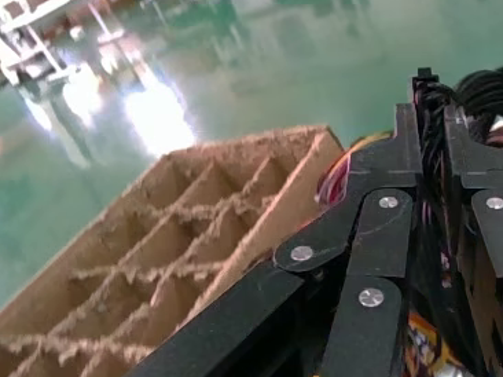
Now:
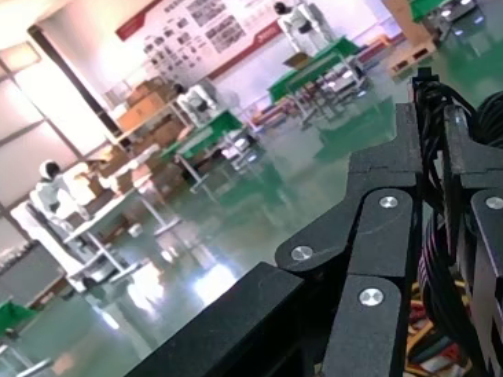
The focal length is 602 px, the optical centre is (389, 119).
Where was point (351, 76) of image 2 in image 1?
out of view
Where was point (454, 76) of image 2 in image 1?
out of view
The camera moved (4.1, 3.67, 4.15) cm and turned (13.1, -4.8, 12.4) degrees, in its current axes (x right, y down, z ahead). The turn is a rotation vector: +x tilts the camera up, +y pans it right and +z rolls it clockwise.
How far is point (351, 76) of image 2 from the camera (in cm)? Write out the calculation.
In image 1: out of view, so can't triangulate
Estimated depth ~ 884.5 cm
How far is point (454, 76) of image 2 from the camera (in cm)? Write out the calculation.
In image 1: out of view, so can't triangulate
Estimated depth ~ 615.7 cm
